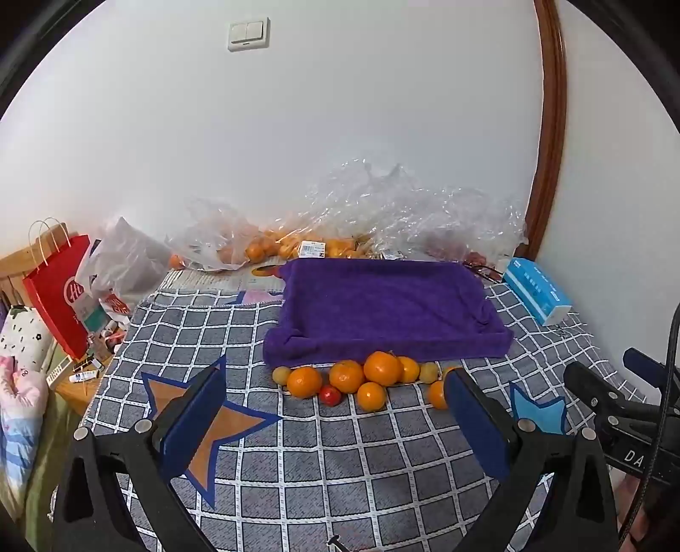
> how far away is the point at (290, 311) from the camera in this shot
About 0.353 metres
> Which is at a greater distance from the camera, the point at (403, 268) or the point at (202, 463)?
The point at (403, 268)
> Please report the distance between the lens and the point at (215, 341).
About 0.345 metres
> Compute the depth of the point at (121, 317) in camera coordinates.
About 0.494 metres
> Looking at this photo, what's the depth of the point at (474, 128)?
About 0.474 metres
